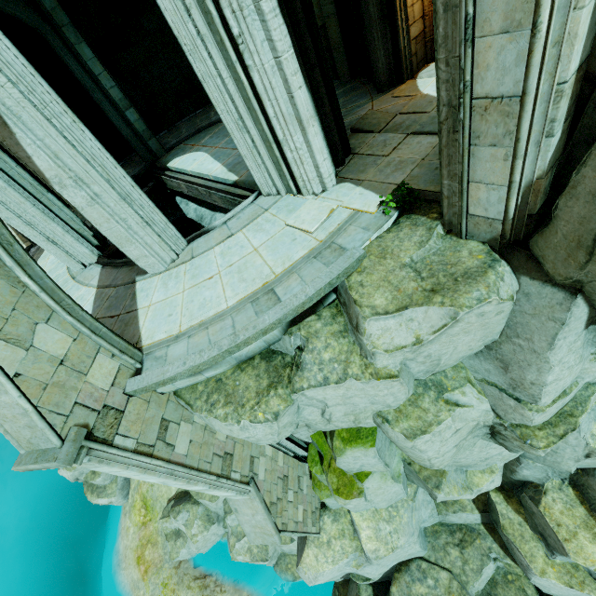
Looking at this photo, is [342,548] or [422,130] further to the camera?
[342,548]

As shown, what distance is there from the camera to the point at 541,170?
3162mm

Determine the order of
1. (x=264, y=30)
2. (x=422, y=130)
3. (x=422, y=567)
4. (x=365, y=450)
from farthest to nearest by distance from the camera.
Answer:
(x=422, y=567) > (x=365, y=450) > (x=422, y=130) > (x=264, y=30)

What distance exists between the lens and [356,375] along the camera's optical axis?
4.47 metres

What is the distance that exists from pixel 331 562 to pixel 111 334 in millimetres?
10824

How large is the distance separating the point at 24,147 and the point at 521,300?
771 centimetres

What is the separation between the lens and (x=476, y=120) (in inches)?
120

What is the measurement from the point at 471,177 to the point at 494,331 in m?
2.12

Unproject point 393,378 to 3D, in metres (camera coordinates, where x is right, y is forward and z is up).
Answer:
(1.39, 4.35, -1.18)

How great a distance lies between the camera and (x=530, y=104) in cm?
266

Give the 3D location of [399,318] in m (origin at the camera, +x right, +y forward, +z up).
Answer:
(1.39, 4.11, -0.29)

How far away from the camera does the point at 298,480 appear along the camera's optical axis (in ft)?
33.1

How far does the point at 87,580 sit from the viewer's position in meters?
21.9

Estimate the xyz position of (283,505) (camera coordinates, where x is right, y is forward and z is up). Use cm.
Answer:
(-42, 877, -609)

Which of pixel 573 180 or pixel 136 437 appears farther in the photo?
pixel 136 437

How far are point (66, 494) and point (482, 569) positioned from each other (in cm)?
3186

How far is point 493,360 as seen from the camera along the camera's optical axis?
15.4 feet

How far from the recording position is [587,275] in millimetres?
3107

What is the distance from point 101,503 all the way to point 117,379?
2129 cm

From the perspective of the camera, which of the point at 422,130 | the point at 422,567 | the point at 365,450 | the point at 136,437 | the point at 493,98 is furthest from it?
the point at 422,567

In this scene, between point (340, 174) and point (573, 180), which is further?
point (340, 174)

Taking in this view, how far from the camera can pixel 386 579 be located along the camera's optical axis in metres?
11.0

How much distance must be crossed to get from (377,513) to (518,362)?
7.94m
